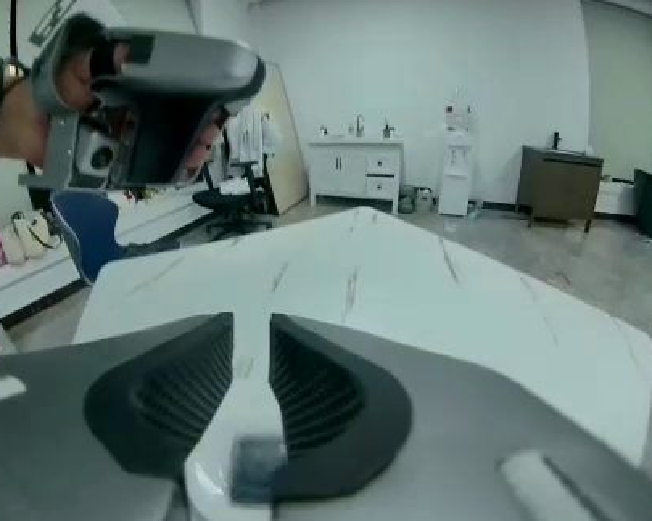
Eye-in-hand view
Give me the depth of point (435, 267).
It's 1.5 ft away.
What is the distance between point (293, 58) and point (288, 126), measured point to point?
Approximately 3.1 ft.
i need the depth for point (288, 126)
9.3 ft from the camera.
